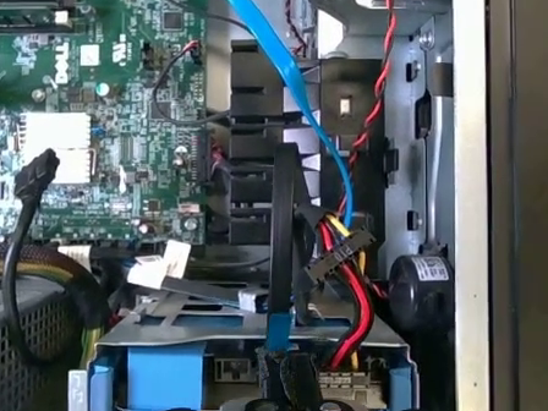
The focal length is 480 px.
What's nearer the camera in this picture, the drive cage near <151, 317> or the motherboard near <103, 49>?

the drive cage

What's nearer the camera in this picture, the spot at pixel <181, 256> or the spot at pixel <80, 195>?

the spot at pixel <181, 256>

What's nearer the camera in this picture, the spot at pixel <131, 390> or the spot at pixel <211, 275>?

the spot at pixel <131, 390>

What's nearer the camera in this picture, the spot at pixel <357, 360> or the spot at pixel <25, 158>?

the spot at pixel <357, 360>

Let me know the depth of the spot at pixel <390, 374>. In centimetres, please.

17 centimetres

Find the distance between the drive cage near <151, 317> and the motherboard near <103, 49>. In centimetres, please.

18 centimetres

